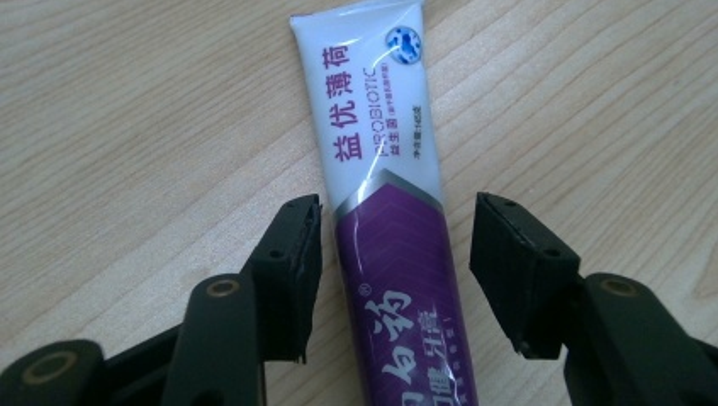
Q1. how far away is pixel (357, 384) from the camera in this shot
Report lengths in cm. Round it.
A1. 12 cm

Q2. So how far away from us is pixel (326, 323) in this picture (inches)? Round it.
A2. 5 in

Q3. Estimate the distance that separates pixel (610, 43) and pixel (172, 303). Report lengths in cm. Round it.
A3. 18 cm

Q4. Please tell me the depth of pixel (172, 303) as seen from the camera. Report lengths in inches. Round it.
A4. 5 in

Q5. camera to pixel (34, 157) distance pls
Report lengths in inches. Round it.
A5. 5 in

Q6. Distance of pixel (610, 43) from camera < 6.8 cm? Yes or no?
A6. no

